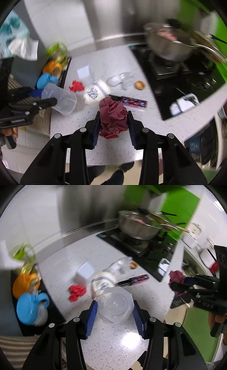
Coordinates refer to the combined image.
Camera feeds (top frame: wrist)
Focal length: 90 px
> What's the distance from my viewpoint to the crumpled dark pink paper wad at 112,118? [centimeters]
About 11.1 cm from the camera.
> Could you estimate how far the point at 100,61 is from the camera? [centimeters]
The camera is 40.6 cm from the point at 100,61.
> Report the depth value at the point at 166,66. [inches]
Maybe 12.5 in.
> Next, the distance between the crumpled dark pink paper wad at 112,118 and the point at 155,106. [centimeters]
approx 19.8 cm
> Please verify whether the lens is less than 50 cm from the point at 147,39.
Yep.
